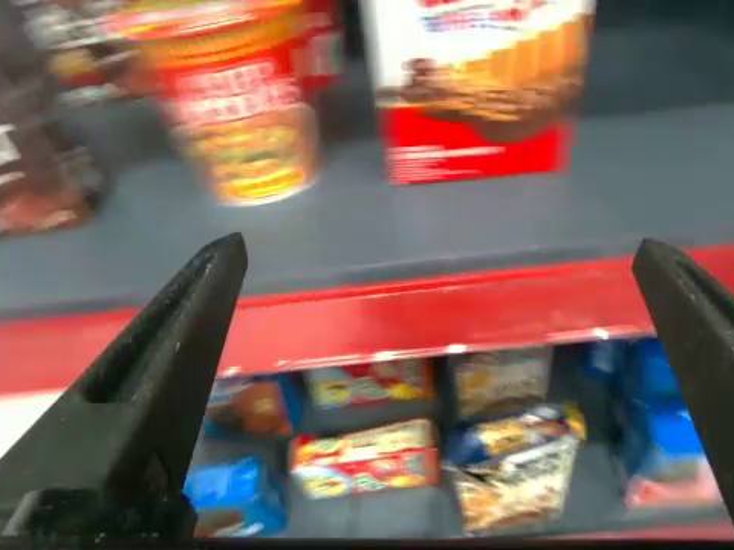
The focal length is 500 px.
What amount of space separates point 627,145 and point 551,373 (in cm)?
37.5

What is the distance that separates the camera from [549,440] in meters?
0.423

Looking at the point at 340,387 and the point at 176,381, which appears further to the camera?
the point at 340,387

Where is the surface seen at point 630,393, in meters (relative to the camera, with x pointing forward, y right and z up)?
(0.506, 0.278, -0.124)

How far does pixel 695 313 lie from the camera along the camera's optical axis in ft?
0.314

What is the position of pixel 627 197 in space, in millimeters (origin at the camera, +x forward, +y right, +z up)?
(254, 137, 41)

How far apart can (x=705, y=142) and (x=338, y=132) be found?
223 millimetres

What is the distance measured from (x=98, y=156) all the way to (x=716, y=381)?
0.371m

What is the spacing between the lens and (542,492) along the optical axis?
0.468 metres

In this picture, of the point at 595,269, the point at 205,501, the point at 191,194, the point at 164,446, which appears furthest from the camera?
the point at 205,501

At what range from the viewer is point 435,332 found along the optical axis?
0.776 feet

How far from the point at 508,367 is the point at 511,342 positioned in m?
0.303

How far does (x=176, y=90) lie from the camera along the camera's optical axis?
245 mm

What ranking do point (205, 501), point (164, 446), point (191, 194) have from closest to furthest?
point (164, 446) → point (191, 194) → point (205, 501)

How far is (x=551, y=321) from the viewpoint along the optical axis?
22.9cm

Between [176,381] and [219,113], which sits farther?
[219,113]

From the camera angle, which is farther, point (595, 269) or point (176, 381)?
point (595, 269)

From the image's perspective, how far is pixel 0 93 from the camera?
0.249m

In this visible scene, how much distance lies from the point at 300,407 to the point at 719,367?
0.550m

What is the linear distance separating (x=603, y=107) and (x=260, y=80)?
21.8 centimetres

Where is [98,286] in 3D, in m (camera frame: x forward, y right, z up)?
(0.262, -0.135, -0.006)

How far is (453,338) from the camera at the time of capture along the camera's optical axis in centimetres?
23.7

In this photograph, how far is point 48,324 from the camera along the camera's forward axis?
0.830 feet
